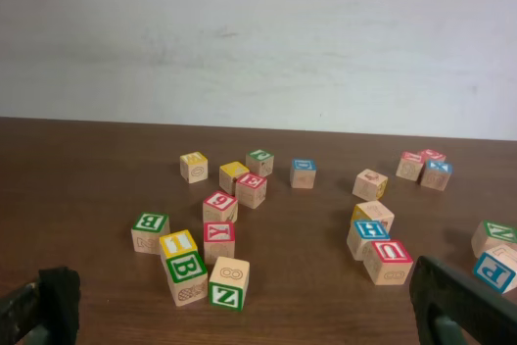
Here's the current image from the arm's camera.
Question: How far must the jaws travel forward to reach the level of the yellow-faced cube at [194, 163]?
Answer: Something like 12.9 inches.

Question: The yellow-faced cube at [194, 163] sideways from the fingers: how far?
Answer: I'd say 2.2 inches to the left.

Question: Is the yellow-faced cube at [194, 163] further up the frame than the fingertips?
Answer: Yes.

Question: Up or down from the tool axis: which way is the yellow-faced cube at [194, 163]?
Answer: The gripper should go down.

